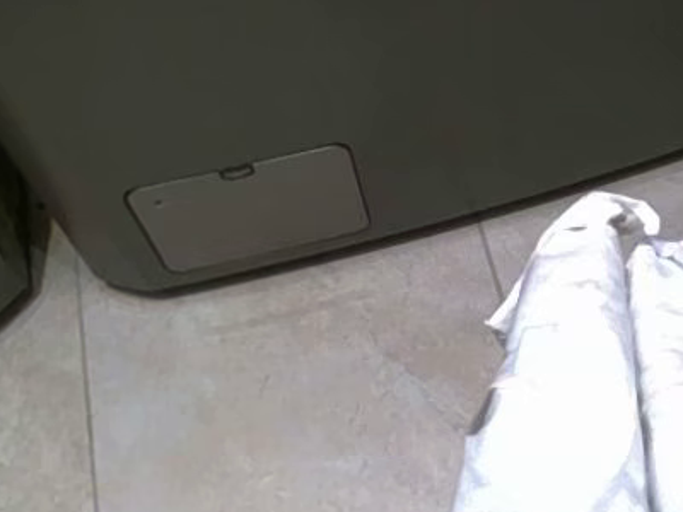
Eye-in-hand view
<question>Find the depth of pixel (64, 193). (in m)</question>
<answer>0.802 metres</answer>
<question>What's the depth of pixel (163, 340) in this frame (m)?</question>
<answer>0.907 metres</answer>
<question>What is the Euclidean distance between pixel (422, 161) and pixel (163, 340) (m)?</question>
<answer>0.254 metres</answer>
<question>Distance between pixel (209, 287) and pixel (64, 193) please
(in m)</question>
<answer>0.163 metres</answer>
